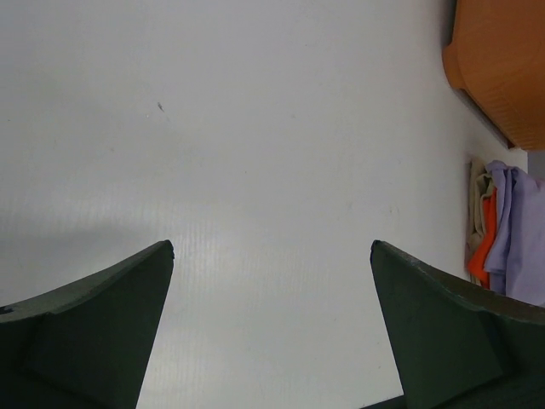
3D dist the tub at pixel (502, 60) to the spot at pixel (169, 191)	494mm
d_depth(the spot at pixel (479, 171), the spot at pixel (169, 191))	298mm
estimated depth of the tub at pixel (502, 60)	465mm
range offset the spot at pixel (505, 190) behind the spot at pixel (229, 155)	222mm
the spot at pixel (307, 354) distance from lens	328mm
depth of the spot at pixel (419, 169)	467mm
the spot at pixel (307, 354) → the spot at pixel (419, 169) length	297mm
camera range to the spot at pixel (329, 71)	367mm
